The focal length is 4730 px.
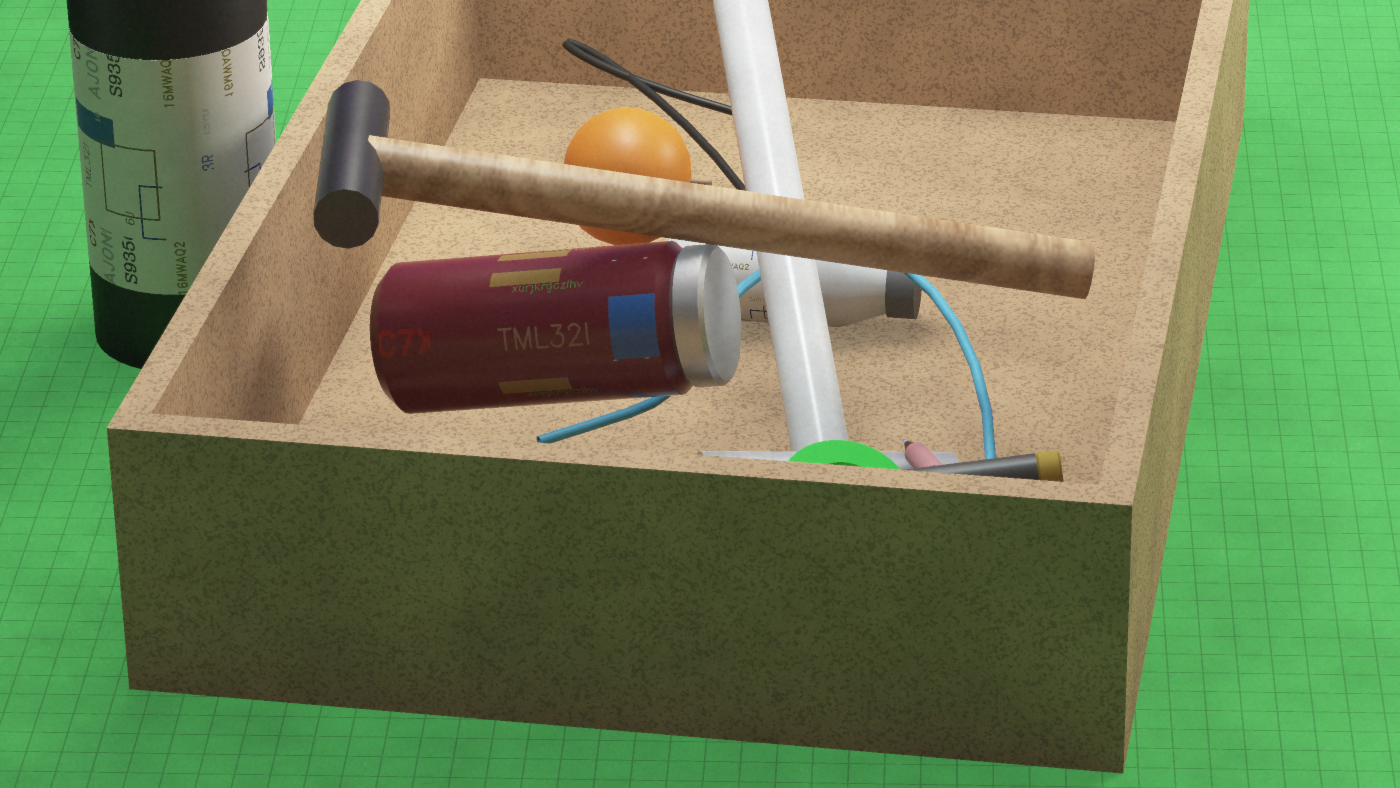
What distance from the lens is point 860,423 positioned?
2.079 m

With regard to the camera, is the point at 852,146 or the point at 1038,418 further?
the point at 852,146

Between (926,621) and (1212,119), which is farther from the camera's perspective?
(1212,119)

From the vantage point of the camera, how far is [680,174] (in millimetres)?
2149

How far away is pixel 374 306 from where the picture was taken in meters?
2.013

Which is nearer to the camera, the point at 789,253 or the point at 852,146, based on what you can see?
the point at 789,253

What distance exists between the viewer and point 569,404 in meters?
2.098

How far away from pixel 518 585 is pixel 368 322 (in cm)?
35.3

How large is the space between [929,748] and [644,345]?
23.3 centimetres

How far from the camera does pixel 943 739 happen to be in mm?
1843

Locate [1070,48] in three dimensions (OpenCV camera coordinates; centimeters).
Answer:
(18.3, -17.1, 233.7)

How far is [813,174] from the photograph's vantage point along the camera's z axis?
2.299m

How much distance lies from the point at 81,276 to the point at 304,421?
189mm

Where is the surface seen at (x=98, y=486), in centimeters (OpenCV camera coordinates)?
(-26.0, 4.0, 204.6)

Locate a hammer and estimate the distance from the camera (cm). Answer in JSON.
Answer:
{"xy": [662, 208], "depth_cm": 197.9}

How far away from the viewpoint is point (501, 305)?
1.992m

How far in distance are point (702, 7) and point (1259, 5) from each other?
313 millimetres

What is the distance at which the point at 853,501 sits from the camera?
179.9cm
